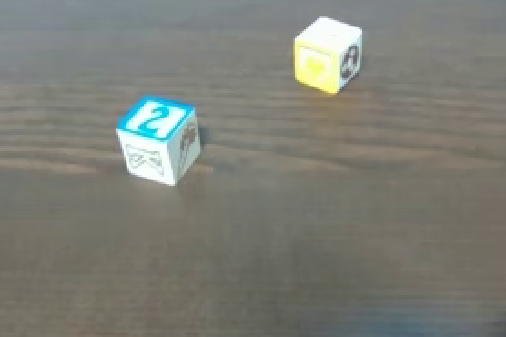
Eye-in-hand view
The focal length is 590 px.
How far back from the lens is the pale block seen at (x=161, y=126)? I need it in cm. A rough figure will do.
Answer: 29 centimetres
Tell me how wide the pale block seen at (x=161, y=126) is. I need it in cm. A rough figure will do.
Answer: 5 centimetres
